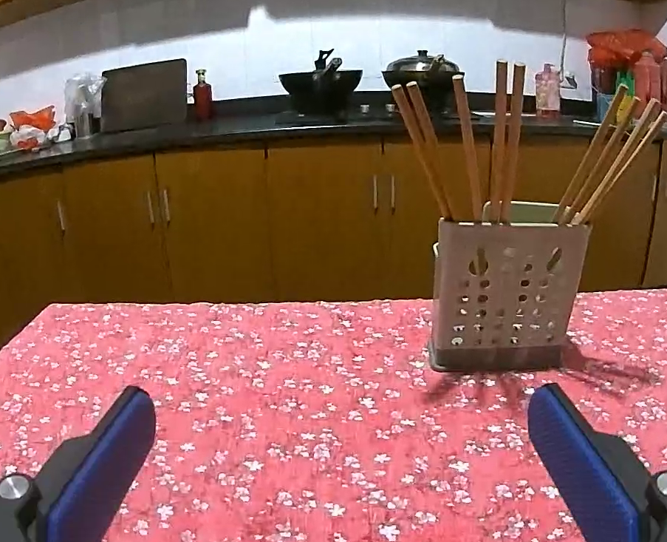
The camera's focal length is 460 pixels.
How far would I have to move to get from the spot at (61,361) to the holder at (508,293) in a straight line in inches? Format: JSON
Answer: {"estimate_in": 17}
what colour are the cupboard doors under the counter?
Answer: yellowish brown
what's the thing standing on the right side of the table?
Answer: it's a plastic holder with holes in it and chopsticks sticking out of the top.
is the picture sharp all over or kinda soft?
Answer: it's a bit soft and grainy, though most things are still easy to make out.
